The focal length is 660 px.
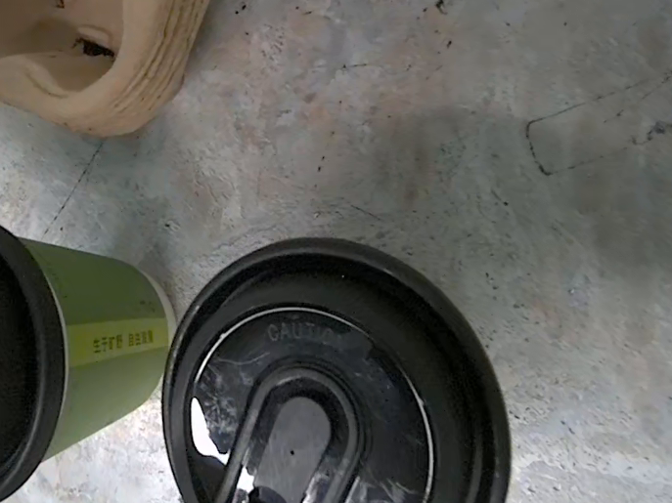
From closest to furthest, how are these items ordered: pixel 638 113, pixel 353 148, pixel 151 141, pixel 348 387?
pixel 348 387, pixel 638 113, pixel 353 148, pixel 151 141

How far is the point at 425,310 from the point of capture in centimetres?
16.8

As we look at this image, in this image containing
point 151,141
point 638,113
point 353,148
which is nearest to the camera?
point 638,113

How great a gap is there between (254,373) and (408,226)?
0.114 metres

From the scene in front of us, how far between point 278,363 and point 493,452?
0.163 ft

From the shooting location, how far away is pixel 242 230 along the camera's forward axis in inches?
11.05

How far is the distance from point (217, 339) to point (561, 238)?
0.441 ft

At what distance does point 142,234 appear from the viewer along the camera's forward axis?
0.959ft

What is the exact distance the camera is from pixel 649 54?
247 millimetres

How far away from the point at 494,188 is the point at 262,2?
0.385 ft

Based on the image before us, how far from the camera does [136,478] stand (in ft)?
0.955

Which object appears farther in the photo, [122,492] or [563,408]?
[122,492]

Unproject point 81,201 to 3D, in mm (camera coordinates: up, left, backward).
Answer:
(22, 122, -302)

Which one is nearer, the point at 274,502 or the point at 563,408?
the point at 274,502

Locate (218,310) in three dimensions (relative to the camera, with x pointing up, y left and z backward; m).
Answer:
(-0.014, 0.030, -0.168)

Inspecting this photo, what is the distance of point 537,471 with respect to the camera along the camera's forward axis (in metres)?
0.253

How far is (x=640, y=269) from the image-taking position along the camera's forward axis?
9.72 inches

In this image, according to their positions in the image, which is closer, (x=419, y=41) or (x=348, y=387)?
(x=348, y=387)

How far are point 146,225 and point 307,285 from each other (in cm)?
15.1

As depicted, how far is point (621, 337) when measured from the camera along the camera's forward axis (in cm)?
24.8

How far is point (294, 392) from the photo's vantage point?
16.4 centimetres

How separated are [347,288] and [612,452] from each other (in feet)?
0.418

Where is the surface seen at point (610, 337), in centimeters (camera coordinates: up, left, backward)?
(-2.5, -8.4, -24.9)
